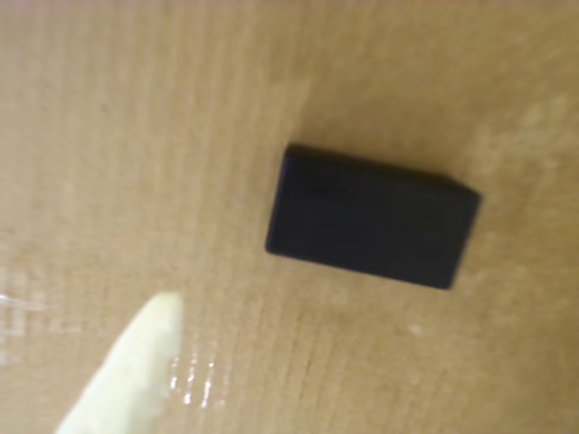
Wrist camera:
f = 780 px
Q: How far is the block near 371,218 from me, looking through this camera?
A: 14.4 cm
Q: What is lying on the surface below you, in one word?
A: Block
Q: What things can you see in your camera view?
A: I can see a black rectangular block, a brown surface that looks like cardboard, and a pale pointed fingertip at the edge.
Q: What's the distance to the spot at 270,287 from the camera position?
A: 16.8 cm
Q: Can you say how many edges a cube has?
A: A cube has twelve edges.
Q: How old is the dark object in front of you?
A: I can't tell its age from a photo.
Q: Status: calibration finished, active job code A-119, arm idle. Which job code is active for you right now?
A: Job code A-119
